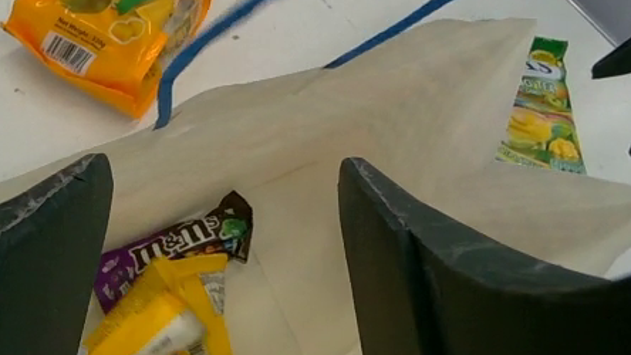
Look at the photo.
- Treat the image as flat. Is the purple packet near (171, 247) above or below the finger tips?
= below
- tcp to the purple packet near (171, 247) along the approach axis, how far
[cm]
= 10.8
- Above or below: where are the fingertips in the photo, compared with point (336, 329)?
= above
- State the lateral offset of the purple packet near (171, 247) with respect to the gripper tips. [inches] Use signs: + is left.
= 2.0
